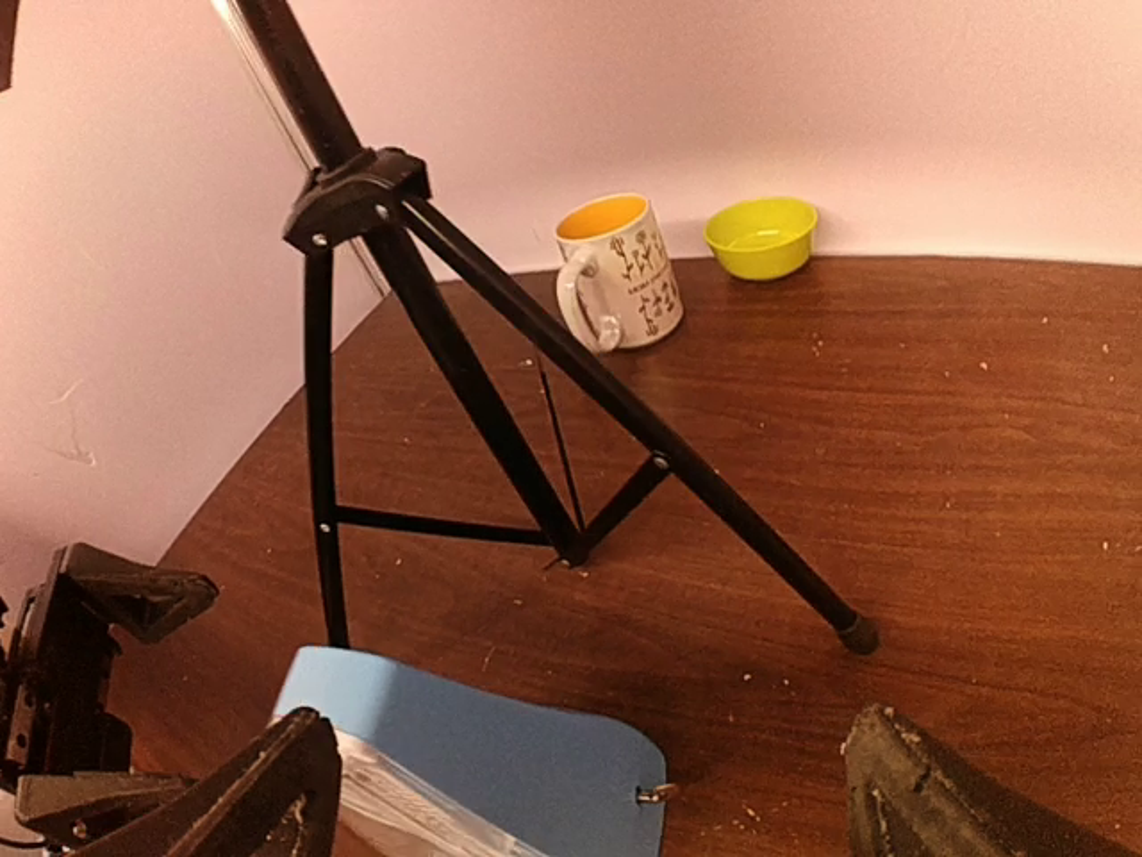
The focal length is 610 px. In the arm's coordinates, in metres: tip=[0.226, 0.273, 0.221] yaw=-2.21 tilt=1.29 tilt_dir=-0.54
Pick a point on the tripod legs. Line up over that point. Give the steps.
Tripod legs: pixel (714, 482)
Spot straight below the gripper: below the image
Error right in the image: about 0.024 m
Error up in the image: about 0.137 m
Image right, in the arm's axes = (cos(yaw), sin(yaw)) = (cos(-2.21), sin(-2.21)) = (-0.597, -0.803)
Image up, in the arm's axes = (-sin(yaw), cos(yaw)) = (0.803, -0.597)
Move = error right * image right + error up * image up = 0.024 * (-0.597, -0.803) + 0.137 * (0.803, -0.597) = (0.096, -0.101) m
Target = tip + move = (0.226, 0.273) + (0.096, -0.101) = (0.322, 0.172) m
Distance to move = sqrt(0.096^2 + (-0.101)^2) = 0.139 m
Lined up already (within 0.02 m)? 0.139 >= 0.02, so no
